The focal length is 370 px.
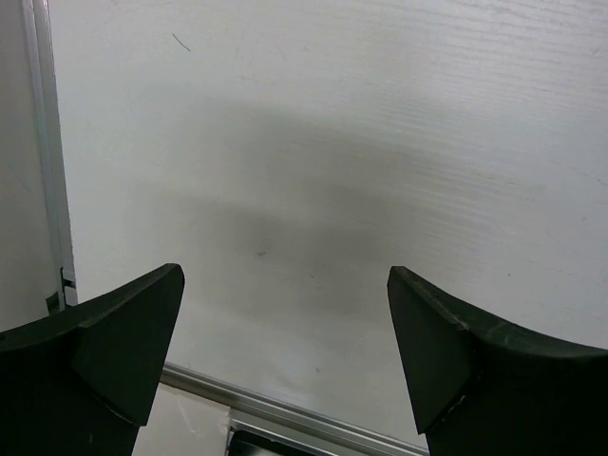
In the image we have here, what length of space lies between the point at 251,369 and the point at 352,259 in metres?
0.135

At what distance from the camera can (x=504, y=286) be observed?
0.224 metres

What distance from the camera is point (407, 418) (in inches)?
11.27

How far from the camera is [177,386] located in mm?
332

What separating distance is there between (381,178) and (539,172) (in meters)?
0.081

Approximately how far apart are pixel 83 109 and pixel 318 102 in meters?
0.157

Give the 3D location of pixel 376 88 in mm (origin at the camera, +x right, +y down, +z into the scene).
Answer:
(42, -75, 196)

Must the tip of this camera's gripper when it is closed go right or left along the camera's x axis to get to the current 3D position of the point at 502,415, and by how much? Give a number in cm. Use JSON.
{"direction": "right", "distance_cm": 4.2}

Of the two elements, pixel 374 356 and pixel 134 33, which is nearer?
pixel 134 33

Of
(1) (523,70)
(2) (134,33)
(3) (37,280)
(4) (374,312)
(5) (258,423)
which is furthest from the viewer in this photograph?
(3) (37,280)

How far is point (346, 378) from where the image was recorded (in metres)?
0.284

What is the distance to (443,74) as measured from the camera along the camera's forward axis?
186mm

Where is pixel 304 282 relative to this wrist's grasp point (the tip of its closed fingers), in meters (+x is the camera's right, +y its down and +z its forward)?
(0.011, 0.018, 0.108)

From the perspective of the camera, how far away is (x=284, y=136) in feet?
0.716

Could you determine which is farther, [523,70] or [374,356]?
[374,356]

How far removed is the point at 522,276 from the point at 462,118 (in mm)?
102

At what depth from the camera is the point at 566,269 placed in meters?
0.211

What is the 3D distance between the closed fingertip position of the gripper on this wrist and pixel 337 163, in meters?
0.093

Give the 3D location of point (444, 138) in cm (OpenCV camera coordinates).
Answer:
(7.9, -5.0, 19.8)

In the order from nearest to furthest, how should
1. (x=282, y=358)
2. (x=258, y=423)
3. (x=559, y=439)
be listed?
(x=559, y=439)
(x=282, y=358)
(x=258, y=423)

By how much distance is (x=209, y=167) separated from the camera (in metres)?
0.238

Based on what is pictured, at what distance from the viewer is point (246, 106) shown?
0.710 ft

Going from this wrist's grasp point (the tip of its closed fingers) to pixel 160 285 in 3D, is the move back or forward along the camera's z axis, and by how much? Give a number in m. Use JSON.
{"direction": "back", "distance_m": 0.022}

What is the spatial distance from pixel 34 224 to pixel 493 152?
1.215 ft

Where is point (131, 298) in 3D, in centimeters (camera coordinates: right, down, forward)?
(-4.7, 1.9, 10.6)

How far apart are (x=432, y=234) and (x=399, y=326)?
0.103m
